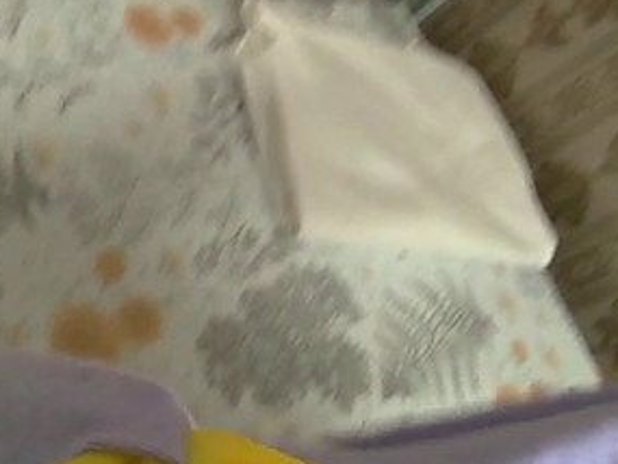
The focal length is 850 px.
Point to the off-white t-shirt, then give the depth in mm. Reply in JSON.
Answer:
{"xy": [400, 150], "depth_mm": 716}

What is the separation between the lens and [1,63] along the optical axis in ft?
1.711

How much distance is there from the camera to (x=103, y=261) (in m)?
0.509

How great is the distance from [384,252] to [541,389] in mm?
174

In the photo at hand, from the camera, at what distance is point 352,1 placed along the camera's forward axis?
83.3 cm

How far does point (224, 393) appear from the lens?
20.74 inches

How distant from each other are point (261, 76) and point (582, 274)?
0.379 meters

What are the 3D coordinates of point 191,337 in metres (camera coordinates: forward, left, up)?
(0.529, 0.074, -0.065)

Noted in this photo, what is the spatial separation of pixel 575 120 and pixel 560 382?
0.244 metres

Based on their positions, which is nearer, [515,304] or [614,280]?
[515,304]

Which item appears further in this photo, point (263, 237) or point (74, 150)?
point (263, 237)

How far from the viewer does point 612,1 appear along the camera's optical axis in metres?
0.790

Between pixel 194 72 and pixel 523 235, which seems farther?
pixel 523 235

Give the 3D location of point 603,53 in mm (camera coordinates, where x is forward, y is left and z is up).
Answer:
(801, -261, 163)

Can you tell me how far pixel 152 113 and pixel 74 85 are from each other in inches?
2.39

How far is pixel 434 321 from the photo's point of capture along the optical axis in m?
0.685

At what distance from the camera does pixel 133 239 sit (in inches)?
20.94

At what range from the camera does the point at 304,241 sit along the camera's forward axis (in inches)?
24.84
